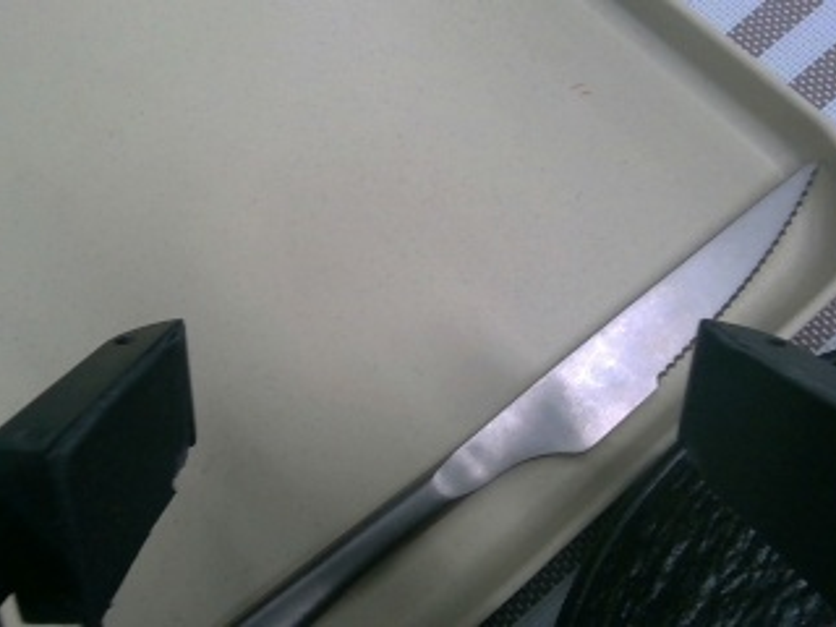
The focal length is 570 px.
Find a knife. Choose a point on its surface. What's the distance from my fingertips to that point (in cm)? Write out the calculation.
Where the fingertips would meet: at (428, 346), depth: about 11.2 cm
Knife: at (573, 406), depth: about 14.6 cm
Forward = object depth - fingertip depth = 14.6 - 11.2 = 3.4 cm
Right of the fingertips: about 4.0 cm
Down from the fingertips: about 1.8 cm
Distance = sqrt(forward^2 + right^2 + down^2) = sqrt(3.4^2 + 4.0^2 + 1.8^2) = 5.5 cm
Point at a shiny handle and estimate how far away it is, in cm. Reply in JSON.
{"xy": [312, 589], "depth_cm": 14.1}
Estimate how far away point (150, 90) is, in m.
0.18
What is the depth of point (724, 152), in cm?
15.5
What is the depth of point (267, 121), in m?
0.17
